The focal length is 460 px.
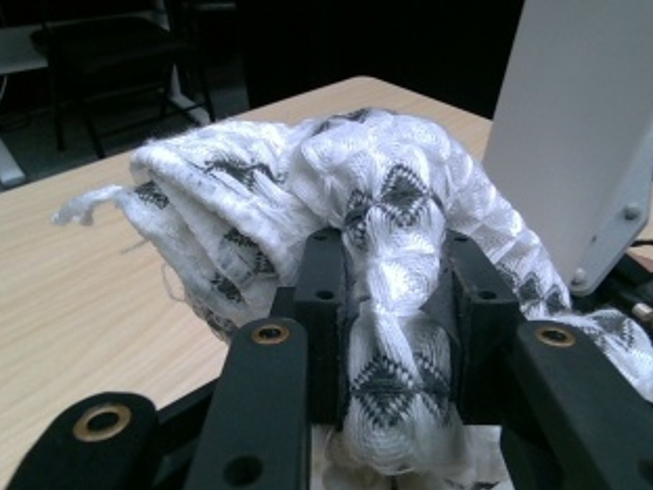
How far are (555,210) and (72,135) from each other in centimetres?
201.5

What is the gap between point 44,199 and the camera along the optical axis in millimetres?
439

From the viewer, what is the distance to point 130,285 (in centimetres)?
35.4

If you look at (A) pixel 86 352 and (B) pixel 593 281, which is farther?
(A) pixel 86 352

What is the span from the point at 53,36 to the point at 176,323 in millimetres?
1417

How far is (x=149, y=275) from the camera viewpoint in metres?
0.362

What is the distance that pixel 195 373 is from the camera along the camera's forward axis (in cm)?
29.4

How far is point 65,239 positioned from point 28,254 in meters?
0.029

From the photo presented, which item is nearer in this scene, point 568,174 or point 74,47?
point 568,174

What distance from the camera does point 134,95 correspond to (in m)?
2.091

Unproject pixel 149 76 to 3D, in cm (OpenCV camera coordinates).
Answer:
(-77.3, -74.0, 202.5)

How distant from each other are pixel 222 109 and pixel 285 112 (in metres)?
1.589

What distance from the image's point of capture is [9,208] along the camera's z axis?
428mm

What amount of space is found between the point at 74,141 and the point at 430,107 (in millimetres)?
1624

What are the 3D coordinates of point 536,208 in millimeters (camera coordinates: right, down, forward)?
(102, -18, 215)

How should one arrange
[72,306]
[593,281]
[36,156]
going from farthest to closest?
1. [36,156]
2. [72,306]
3. [593,281]

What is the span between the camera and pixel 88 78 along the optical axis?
4.364ft

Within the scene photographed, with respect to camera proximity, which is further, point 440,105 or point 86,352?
point 440,105

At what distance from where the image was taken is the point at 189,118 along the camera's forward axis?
190.5 cm

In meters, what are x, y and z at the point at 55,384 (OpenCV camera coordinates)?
(-0.166, 0.086, 0.286)

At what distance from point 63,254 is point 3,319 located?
0.071 metres

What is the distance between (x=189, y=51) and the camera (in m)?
1.488

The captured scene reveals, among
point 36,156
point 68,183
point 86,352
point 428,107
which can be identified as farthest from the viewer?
point 36,156
